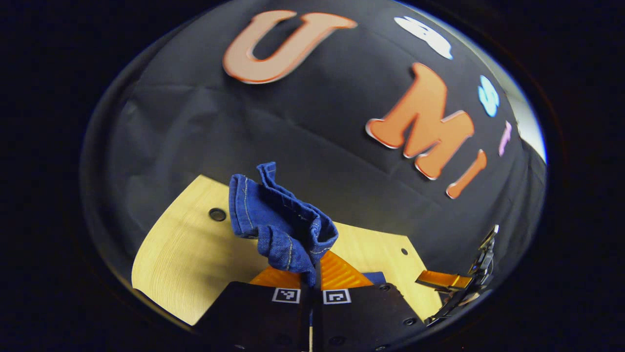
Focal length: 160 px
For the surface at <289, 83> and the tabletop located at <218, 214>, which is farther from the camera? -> tabletop located at <218, 214>
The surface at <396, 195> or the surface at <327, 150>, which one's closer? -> surface at <327, 150>
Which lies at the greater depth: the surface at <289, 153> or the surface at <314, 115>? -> surface at <289, 153>
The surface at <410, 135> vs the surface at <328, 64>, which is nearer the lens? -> surface at <328, 64>
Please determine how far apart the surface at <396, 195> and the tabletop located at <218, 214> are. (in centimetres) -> 65.0
